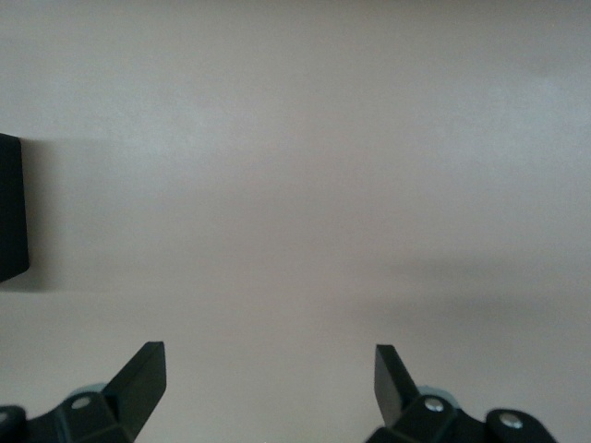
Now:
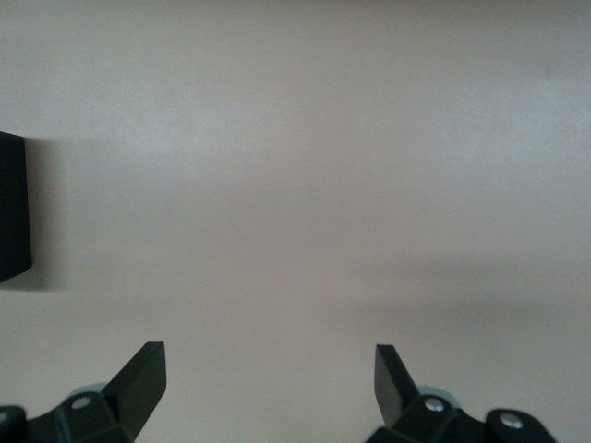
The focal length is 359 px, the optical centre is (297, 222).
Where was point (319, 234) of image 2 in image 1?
[316, 233]
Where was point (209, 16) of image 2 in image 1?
[204, 15]
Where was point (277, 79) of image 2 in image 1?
[273, 78]
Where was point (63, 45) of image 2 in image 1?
[58, 45]
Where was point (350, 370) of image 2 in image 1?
[349, 369]
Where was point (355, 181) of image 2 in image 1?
[352, 180]
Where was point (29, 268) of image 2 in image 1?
[26, 269]
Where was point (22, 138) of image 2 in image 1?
[18, 139]
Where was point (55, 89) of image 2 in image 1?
[51, 89]
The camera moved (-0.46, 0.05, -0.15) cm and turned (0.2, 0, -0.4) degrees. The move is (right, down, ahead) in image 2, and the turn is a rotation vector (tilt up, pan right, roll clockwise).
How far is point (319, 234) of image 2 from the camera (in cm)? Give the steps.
Match in image 1: (316, 233)
Lens distortion: small
Without the rotation = (316, 233) rotated by (-0.2, 0, 0.4) degrees = (316, 234)
Disparity in x = 316 - 319 = -3 px, too small to triangulate
Depth ~ 57.9 cm
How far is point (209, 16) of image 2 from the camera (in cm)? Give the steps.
Match in image 1: (204, 15)
Lens distortion: small
Without the rotation = (204, 15) rotated by (-0.2, 0, 0.4) degrees = (206, 16)
Disparity in x = 206 - 209 = -3 px, too small to triangulate
Depth ~ 54.2 cm
